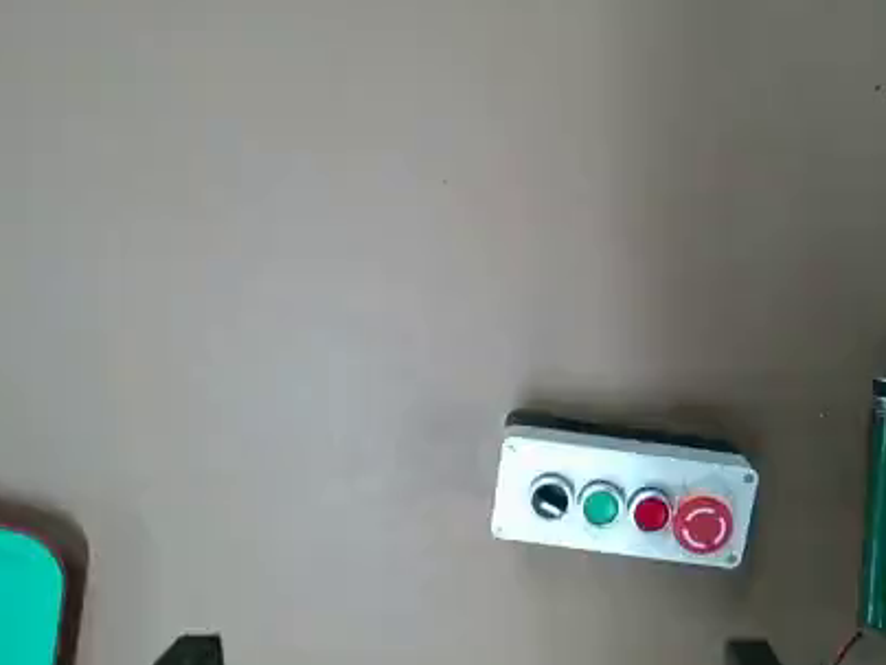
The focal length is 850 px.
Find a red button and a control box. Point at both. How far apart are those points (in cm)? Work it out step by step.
Red button: at (705, 519), depth ~ 54.4 cm
Control box: at (612, 490), depth ~ 55.6 cm
Gap in the image plane ~ 6.0 cm
Depth gap = 55.6 - 54.4 = 1.2 cm
Total distance = sqrt(gap in the image plane**2 + depth gap**2) = sqrt(6.0**2 + 1.2**2) = 6.1 cm
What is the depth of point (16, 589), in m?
0.642
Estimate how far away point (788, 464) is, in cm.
62.7
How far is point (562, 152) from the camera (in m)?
0.583
